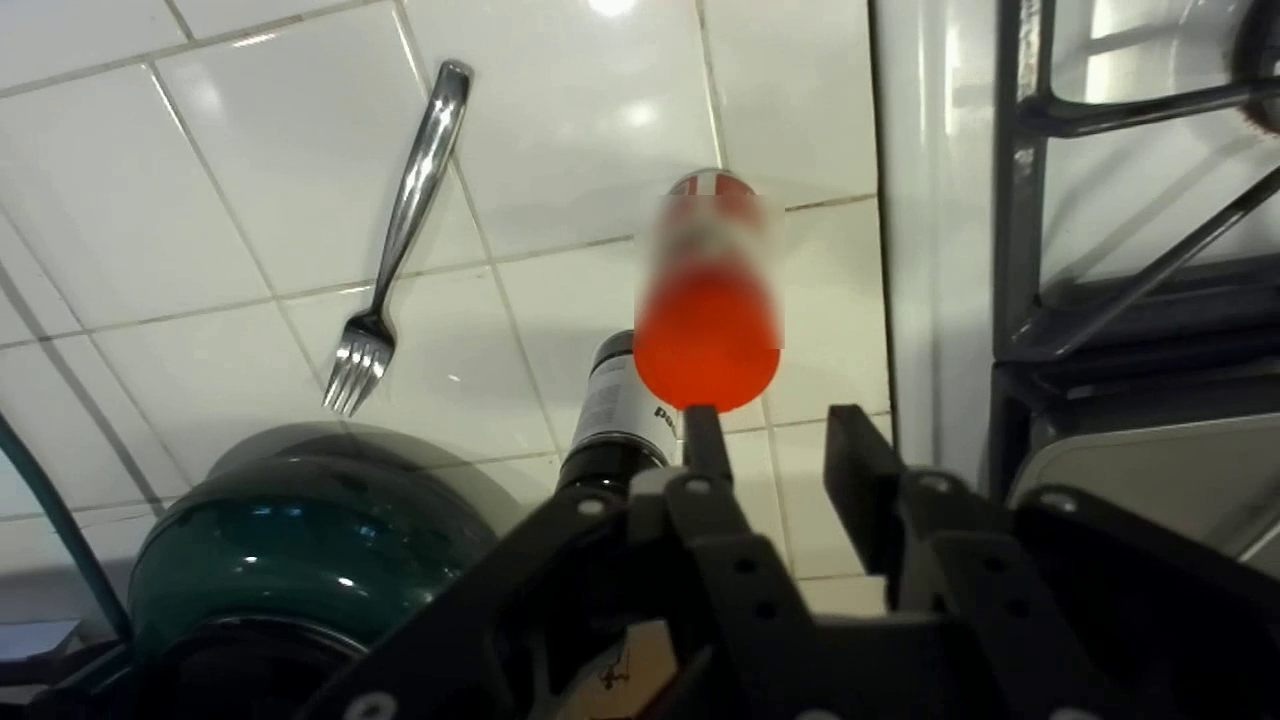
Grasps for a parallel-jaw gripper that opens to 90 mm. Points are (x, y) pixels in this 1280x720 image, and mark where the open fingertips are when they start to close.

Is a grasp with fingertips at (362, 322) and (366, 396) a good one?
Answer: No

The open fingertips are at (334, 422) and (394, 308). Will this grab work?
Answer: No

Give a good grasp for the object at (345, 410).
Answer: [[318, 348], [405, 386]]

